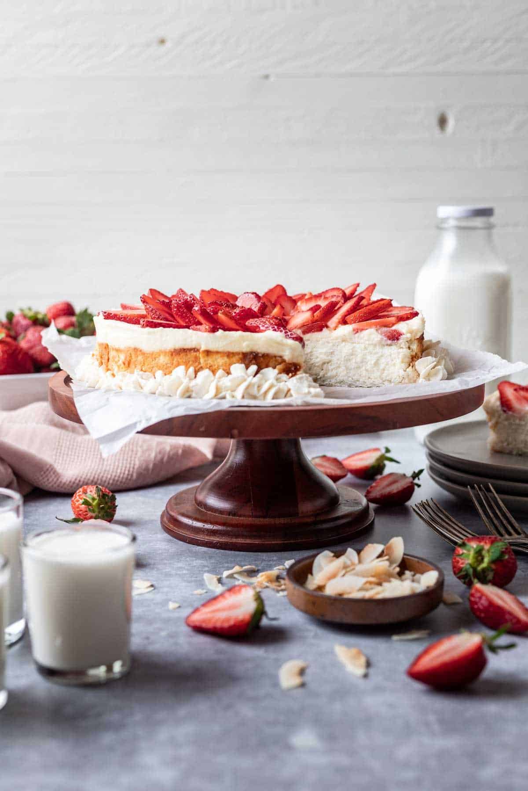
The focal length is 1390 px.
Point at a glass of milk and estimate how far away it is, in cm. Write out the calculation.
Pixel: (79, 601)
Endpoints: (79, 524), (81, 683)
Span in pixels = √((81 − 79)² + (683 − 524)²) = 159 px
True span ≈ 8.5 cm
Distance from the camera = focal length × true span / span in pixels = 1390 × 8.5 / 159 = 74.3 cm
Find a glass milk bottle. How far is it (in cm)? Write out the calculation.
Pixel: (466, 283)
Endpoints: (456, 205), (477, 350)
Span in pixels = √((477 − 456)² + (350 − 205)²) = 147 px
True span ≈ 13.5 cm
Distance from the camera = focal length × true span / span in pixels = 1390 × 13.5 / 147 = 127.7 cm
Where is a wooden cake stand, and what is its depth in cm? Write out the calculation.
Pixel: (277, 469)
Endpoints: (55, 412), (483, 399)
Span in pixels = √((483 − 55)² + (412 − 399)²) = 428 px
True span ≈ 29.4 cm
Distance from the camera = focal length × true span / span in pixels = 1390 × 29.4 / 428 = 95.5 cm
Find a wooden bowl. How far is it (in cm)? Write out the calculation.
Pixel: (363, 606)
Endpoints: (289, 596), (441, 598)
Span in pixels = √((441 − 289)² + (598 − 596)²) = 152 px
True span ≈ 8.6 cm
Distance from the camera = focal length × true span / span in pixels = 1390 × 8.6 / 152 = 78.6 cm
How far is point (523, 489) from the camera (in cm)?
97.6
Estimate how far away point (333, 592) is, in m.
0.804
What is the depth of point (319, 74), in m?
1.618
